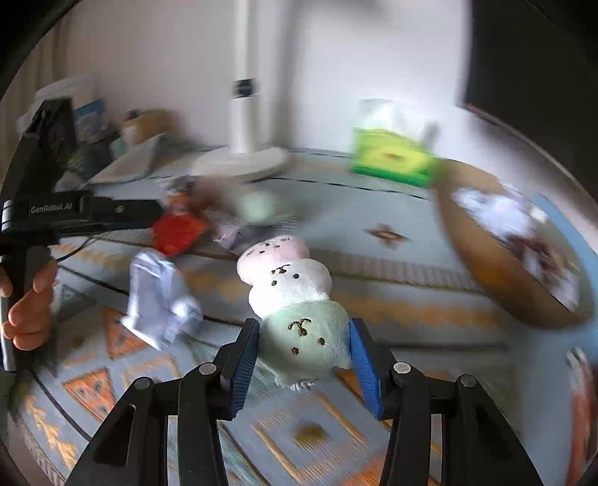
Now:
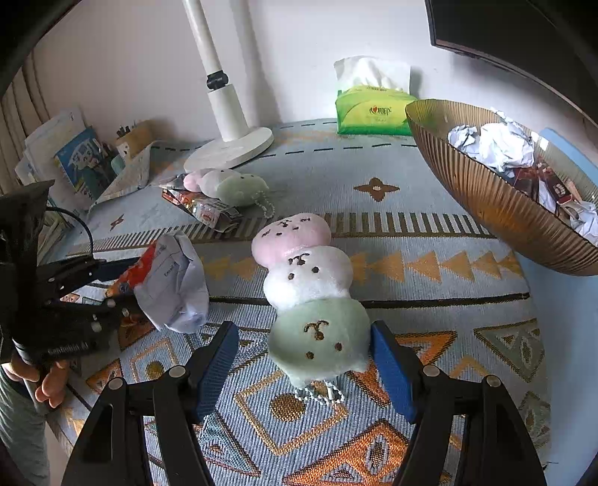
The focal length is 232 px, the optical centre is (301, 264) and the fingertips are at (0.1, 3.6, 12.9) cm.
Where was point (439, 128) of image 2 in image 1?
[447, 187]
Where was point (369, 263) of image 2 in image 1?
[378, 305]
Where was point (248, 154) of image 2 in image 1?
[261, 172]
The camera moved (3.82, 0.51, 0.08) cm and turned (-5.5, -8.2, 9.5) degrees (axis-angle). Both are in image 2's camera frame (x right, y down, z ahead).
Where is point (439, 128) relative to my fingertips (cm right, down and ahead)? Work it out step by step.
Same point in image 1: (447, 187)
Lens distortion: too large to triangulate
Depth by eye ~ 20.0 cm
Right of the camera ~ 16.1 cm
Down from the camera ~ -15.9 cm
From the fingertips = (right, down, depth) - fingertips = (16.1, -15.9, 20.0) - (0.1, 3.6, 12.9) = (16.0, -19.5, 7.1) cm
Would the fingertips close on that exact spot? no
